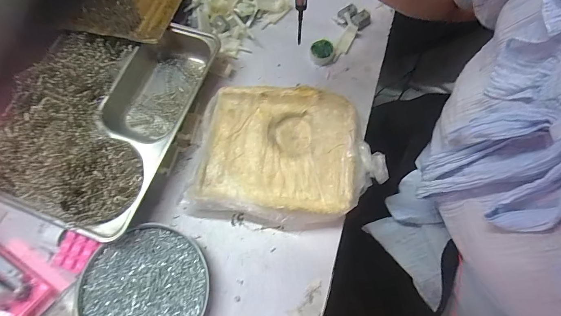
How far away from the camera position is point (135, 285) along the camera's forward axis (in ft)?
1.097

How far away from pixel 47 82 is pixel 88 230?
184 millimetres

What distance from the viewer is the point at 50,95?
0.355 m

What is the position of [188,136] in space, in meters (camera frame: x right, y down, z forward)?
(-0.118, -0.027, 0.394)

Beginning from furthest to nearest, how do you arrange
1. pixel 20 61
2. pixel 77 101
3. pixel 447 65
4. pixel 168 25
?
pixel 447 65, pixel 20 61, pixel 168 25, pixel 77 101

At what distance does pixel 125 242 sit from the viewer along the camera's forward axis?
342 mm

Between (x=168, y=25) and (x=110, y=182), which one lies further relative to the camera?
(x=168, y=25)

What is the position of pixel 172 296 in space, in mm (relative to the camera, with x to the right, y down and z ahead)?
(-117, 149, 331)

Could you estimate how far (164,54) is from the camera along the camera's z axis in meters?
0.436

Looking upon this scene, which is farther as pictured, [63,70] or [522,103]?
[63,70]

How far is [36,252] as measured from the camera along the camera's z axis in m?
0.358

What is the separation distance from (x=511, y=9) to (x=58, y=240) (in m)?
0.511

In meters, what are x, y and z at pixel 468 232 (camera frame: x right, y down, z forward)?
(0.171, 0.067, 0.278)

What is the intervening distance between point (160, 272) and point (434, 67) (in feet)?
2.952

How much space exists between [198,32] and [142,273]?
0.309 m

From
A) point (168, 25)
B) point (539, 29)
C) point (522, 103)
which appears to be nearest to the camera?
point (539, 29)

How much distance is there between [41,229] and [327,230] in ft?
1.118

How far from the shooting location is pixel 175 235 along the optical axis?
35.1 centimetres

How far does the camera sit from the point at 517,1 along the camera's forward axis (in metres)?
0.246

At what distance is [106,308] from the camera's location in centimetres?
32.4

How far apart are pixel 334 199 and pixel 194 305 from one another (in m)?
0.188

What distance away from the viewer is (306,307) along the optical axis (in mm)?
334

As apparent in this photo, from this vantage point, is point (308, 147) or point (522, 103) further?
point (308, 147)
